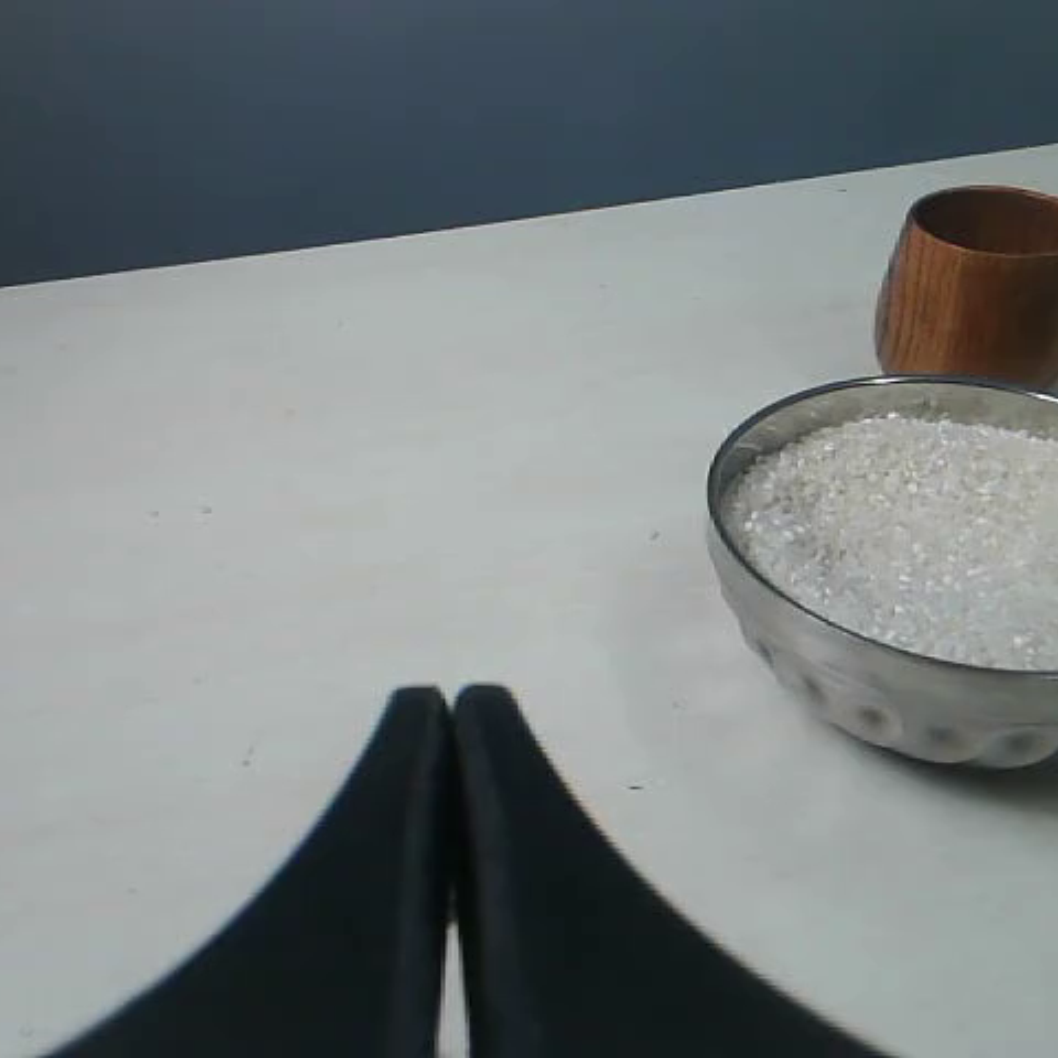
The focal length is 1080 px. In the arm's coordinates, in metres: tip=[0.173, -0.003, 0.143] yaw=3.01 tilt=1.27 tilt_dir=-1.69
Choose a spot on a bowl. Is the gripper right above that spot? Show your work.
Bowl: pixel (922, 706)
Going straight down, the gripper lands: below the picture
Gap right in the picture ≈ 0.112 m
Gap up in the picture ≈ 0.105 m
Picture right, in the arm's axes = (cos(yaw), sin(yaw)) = (cos(3.01), sin(3.01)) = (-0.991, 0.131)
Picture up, in the arm's axes = (-sin(yaw), cos(yaw)) = (-0.131, -0.991)
Move = gap right × picture right + gap up × picture up = 0.112 × (-0.991, 0.131) + 0.105 × (-0.131, -0.991) = (-0.125, -0.089) m
Goal = tip + move = (0.173, -0.003) + (-0.125, -0.089) = (0.048, -0.092) m
Distance to move = √((-0.125)² + (-0.089)²) = 0.153 m
Lined up (within 0.02 m)? 0.153 ≥ 0.02, so no
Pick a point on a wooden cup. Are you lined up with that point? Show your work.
Wooden cup: pixel (981, 298)
Going straight down, the gripper lands: below the picture
Gap right in the picture ≈ 0.197 m
Gap up in the picture ≈ 0.292 m
Picture right, in the arm's axes = (cos(yaw), sin(yaw)) = (cos(3.01), sin(3.01)) = (-0.991, 0.131)
Picture up, in the arm's axes = (-sin(yaw), cos(yaw)) = (-0.131, -0.991)
Move = gap right × picture right + gap up × picture up = 0.197 × (-0.991, 0.131) + 0.292 × (-0.131, -0.991) = (-0.233, -0.264) m
Goal = tip + move = (0.173, -0.003) + (-0.233, -0.264) = (-0.060, -0.267) m
Distance to move = √((-0.233)² + (-0.264)²) = 0.352 m
Lined up (within 0.02 m)? 0.352 ≥ 0.02, so no
